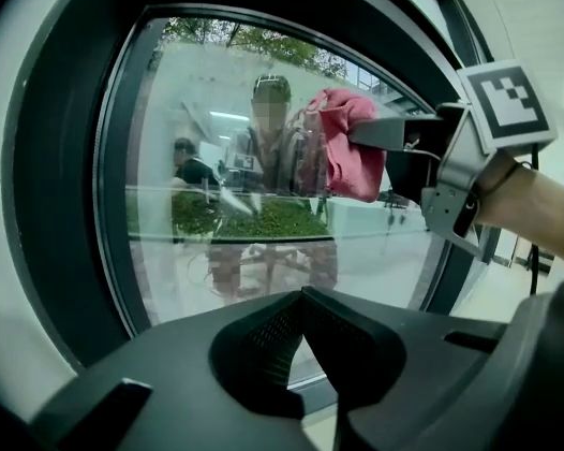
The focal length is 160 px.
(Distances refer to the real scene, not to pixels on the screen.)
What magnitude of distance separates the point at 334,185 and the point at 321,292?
4.95 inches

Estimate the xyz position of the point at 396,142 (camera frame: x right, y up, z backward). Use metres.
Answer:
(0.101, 0.073, -0.112)

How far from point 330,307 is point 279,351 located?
0.04 metres

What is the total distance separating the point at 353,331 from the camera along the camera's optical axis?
6.1 cm

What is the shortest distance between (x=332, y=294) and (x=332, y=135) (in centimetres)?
16.1

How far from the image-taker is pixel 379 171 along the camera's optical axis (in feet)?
0.54

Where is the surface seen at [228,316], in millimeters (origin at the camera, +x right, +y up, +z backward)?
(-26, -44, -73)

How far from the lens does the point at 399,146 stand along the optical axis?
111mm

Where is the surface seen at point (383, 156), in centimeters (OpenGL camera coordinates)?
(11.6, 7.9, -15.3)

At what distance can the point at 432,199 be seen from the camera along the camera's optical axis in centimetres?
10.3

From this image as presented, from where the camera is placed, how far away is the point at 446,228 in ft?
0.32

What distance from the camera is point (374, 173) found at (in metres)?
0.17

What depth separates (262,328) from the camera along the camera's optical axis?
0.226ft

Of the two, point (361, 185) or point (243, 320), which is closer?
point (243, 320)

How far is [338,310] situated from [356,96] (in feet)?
0.67

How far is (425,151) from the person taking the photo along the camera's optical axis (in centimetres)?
9.8

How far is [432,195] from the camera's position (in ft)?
0.33

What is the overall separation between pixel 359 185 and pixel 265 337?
174 millimetres

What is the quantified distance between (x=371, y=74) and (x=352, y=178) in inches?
8.61
